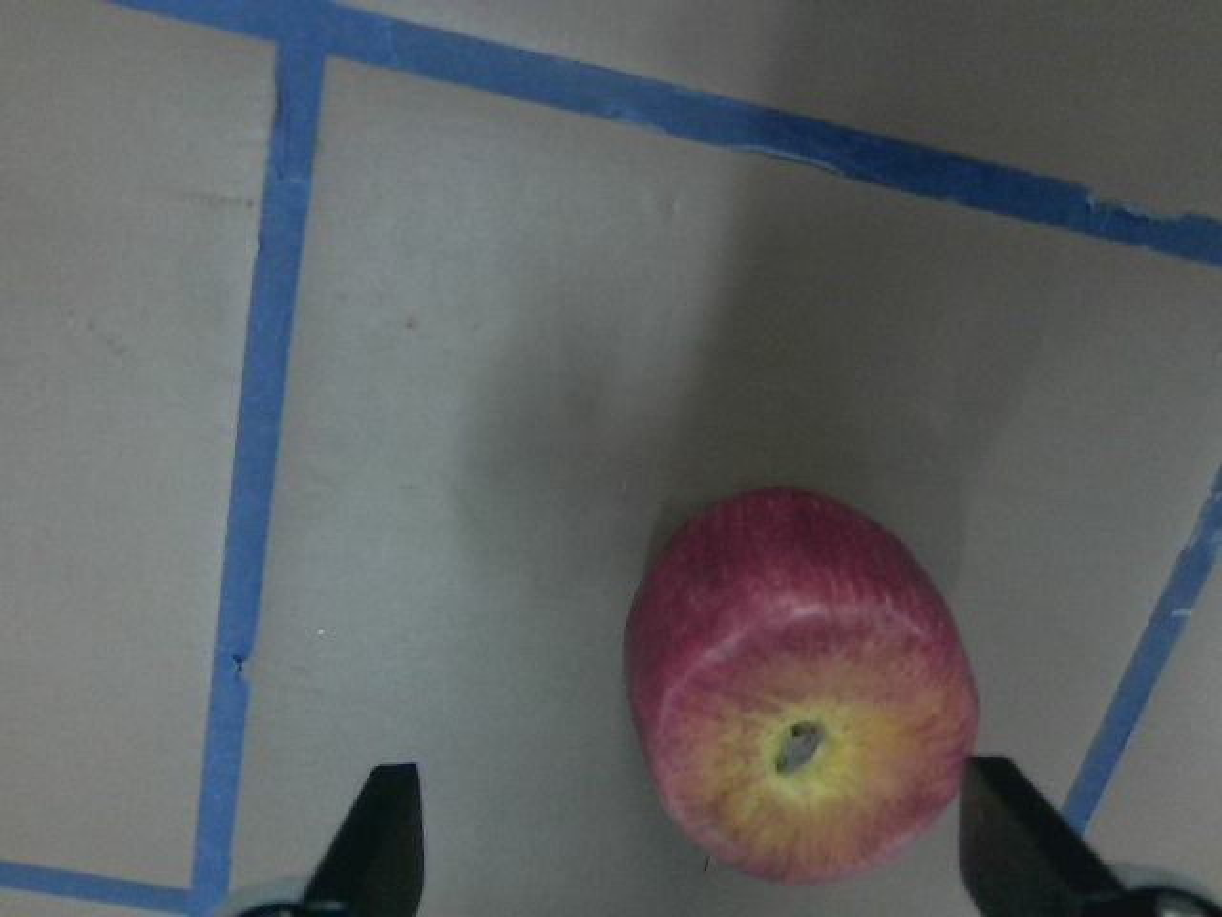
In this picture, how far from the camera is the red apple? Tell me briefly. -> Around 16.7 centimetres.
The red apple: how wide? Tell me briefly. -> Approximately 6.6 centimetres.
